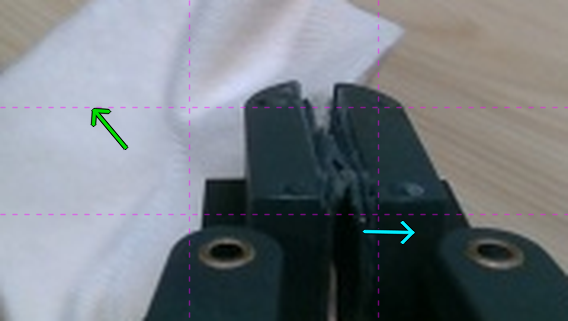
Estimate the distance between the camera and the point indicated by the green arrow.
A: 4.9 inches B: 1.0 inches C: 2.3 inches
A
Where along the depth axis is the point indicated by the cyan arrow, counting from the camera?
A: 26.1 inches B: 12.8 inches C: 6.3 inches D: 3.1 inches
D
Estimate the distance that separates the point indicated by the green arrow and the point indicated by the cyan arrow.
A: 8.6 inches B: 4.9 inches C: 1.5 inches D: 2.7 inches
D
